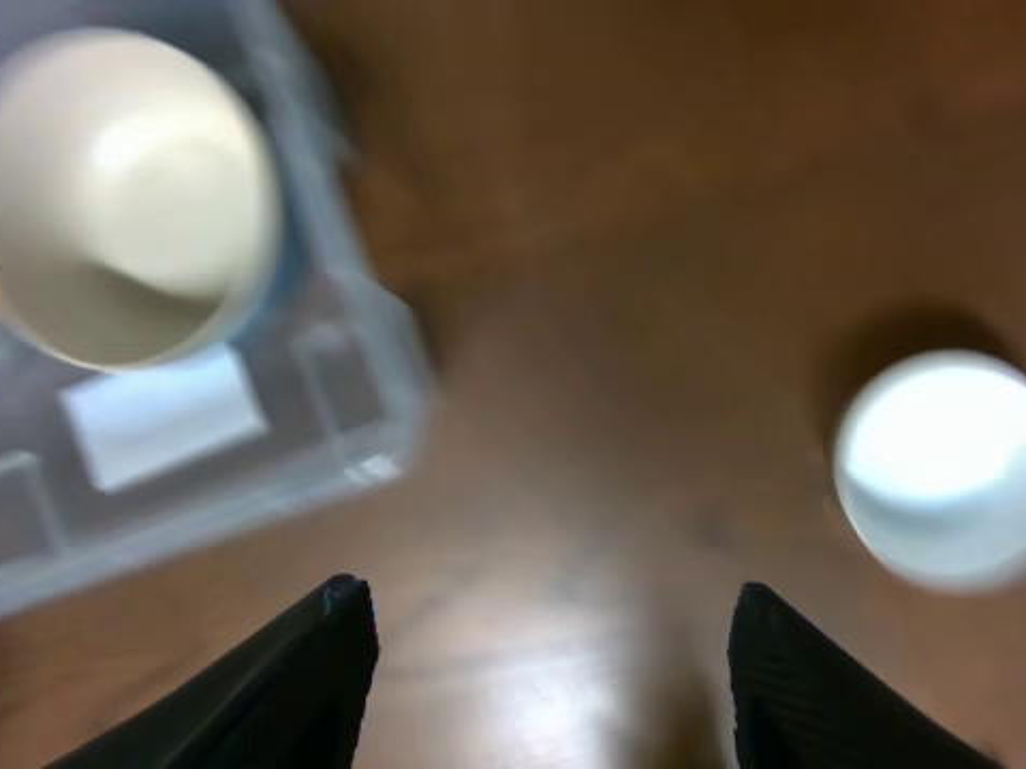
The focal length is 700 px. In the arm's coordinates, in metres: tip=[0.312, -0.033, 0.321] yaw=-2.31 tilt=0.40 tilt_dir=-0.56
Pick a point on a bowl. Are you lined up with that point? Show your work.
Bowl: pixel (110, 174)
Where the gripper would land: (588, 420)
Error right in the image ~ -0.275 m
Error up in the image ~ 0.144 m
Image right, in the arm's axes = (cos(yaw), sin(yaw)) = (cos(-2.31), sin(-2.31)) = (-0.674, -0.739)
Image up, in the arm's axes = (-sin(yaw), cos(yaw)) = (0.739, -0.674)
Move = error right * image right + error up * image up = -0.275 * (-0.674, -0.739) + 0.144 * (0.739, -0.674) = (0.292, 0.106) m
Target = tip + move = (0.312, -0.033) + (0.292, 0.106) = (0.604, 0.073) m
Distance to move = sqrt(0.292**2 + 0.106**2) = 0.311 m
Lined up (within 0.02 m)? 0.311 >= 0.02, so no
